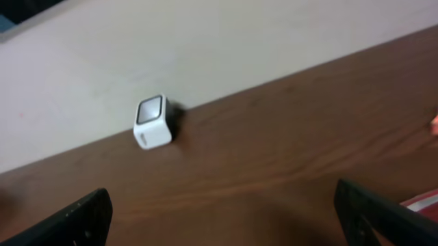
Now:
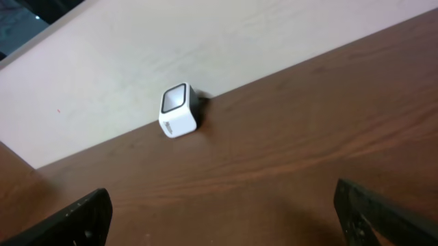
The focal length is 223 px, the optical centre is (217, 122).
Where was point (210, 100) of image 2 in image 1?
[185, 112]
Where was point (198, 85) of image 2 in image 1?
[173, 96]
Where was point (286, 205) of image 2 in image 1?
[256, 221]
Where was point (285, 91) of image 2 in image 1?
[257, 108]
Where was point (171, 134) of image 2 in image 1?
[145, 145]
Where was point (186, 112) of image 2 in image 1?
[162, 125]
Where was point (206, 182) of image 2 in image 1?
[181, 197]
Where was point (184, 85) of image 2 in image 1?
[160, 96]
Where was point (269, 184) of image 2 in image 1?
[241, 200]
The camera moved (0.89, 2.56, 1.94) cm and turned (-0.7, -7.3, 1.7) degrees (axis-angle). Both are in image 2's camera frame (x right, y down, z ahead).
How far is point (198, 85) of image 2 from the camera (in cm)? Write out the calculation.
Match in image 1: (173, 96)
Lens distortion: small
Corrected for the turn = (173, 96) rotated by (0.7, 7.3, -1.7) degrees = (201, 95)
Parallax in y = 95 - 85 = 10 px
Pixels from centre = 95 - 122 = -27 px
Depth = (focal length × move down - pixels from centre × move ahead) / parallax = (223 × 2.56 - (-27) × 1.94) / 10 = (570.88 - (-52.38)) / 10 = 623.26 / 10 = 62.3 cm
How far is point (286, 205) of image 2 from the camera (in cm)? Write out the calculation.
Match in image 1: (256, 221)
Lens distortion: small
Corrected for the turn = (256, 221) rotated by (0.7, 7.3, -1.7) degrees = (289, 219)
Parallax in y = 219 - 205 = 14 px
Pixels from centre = 219 - 122 = 97 px
Depth = (focal length × move down - pixels from centre × move ahead) / parallax = (223 × 2.56 - 97 × 1.94) / 14 = (570.88 - 188.18) / 14 = 382.7 / 14 = 27.3 cm
